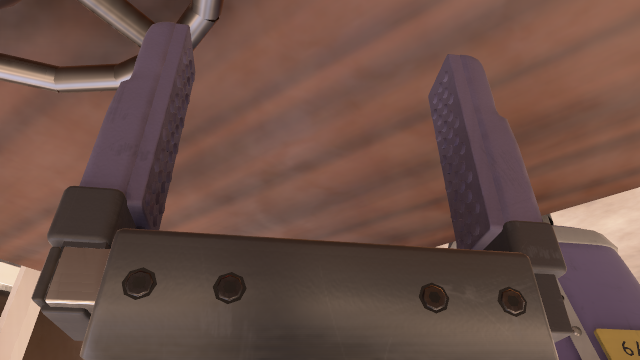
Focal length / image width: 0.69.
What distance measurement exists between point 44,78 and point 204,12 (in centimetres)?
8.6

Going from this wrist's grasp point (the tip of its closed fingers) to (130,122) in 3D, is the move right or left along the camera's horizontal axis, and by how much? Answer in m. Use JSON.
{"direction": "left", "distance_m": 0.039}

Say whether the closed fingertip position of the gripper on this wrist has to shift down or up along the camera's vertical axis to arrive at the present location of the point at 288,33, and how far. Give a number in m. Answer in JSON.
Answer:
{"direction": "up", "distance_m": 0.038}

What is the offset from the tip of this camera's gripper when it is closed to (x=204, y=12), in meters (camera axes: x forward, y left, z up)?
(0.044, 0.044, 0.031)

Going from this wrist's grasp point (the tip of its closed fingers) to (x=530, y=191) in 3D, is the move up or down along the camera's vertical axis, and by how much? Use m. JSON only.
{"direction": "down", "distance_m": 0.036}

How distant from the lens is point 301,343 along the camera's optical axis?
0.063m

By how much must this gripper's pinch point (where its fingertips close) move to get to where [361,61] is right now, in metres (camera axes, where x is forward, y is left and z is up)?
(0.106, -0.022, 0.028)

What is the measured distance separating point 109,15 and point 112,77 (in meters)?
0.035

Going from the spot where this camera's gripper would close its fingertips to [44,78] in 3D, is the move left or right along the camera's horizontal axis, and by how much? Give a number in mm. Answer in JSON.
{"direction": "left", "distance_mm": 123}

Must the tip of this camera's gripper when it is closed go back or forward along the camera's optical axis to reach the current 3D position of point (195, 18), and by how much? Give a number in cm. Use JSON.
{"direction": "forward", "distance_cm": 4.7}

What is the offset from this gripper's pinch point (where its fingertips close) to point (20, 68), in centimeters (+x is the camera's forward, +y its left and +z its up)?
(7.0, 13.2, 1.6)

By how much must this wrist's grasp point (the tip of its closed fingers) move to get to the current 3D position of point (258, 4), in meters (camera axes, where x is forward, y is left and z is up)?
(0.079, 0.028, 0.047)

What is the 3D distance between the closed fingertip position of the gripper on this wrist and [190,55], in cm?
3.5

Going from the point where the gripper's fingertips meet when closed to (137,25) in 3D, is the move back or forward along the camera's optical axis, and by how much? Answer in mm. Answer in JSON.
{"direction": "forward", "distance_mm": 51}

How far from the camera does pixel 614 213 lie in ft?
5.993

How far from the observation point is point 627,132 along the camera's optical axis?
10.98 inches

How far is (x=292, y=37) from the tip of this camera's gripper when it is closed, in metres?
0.101

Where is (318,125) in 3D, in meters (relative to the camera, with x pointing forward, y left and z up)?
(0.273, 0.001, 0.033)

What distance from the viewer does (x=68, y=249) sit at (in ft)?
0.246

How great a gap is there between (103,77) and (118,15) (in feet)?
0.122
